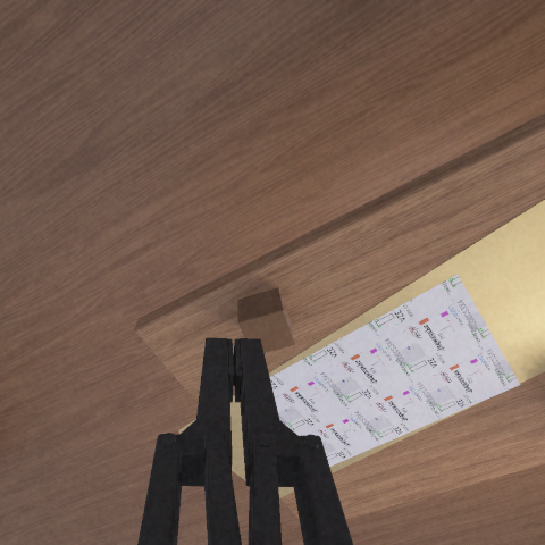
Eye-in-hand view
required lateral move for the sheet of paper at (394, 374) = right
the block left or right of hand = right
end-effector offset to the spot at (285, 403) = right by 3.3 inches, down by 11.3 inches, forward by 9.3 inches
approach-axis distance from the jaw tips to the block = 7.4 inches
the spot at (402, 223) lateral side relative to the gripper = right
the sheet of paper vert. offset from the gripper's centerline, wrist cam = down by 9.0 inches
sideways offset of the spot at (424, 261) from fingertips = right by 8.6 inches
